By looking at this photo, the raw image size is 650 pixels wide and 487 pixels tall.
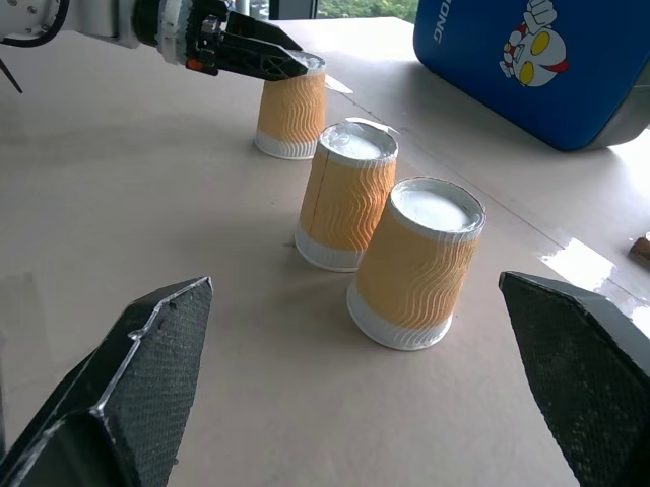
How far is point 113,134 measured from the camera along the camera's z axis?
0.391m

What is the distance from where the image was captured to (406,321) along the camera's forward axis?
0.768 ft

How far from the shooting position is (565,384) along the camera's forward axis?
7.6 centimetres

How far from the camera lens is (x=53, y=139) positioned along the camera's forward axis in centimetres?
37.1

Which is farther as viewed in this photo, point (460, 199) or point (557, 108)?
point (557, 108)

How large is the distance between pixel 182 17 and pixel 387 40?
0.557 metres

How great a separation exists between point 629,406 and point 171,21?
366 mm

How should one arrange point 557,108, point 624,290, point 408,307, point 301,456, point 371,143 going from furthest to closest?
point 557,108 → point 624,290 → point 371,143 → point 408,307 → point 301,456

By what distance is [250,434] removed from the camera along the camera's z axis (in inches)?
7.72

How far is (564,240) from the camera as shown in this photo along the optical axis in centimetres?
34.9

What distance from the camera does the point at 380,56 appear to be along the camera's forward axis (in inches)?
26.98

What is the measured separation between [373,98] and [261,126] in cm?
21.3

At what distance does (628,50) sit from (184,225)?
44.7 cm

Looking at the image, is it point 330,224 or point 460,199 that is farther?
point 330,224

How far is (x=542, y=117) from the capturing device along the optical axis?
48.6 centimetres

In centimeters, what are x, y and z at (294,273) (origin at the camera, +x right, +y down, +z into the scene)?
(-1.8, 2.1, 28.2)

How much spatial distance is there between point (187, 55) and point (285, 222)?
0.545 feet

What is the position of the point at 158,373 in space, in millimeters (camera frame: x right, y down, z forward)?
(-29, 23, 71)

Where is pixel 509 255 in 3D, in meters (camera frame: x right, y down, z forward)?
(0.155, 0.010, 0.325)

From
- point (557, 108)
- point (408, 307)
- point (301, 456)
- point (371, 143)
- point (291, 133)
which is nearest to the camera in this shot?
point (301, 456)

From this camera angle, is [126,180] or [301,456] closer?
[301,456]

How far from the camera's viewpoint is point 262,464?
0.187 m

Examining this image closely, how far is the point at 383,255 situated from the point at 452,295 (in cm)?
4.8
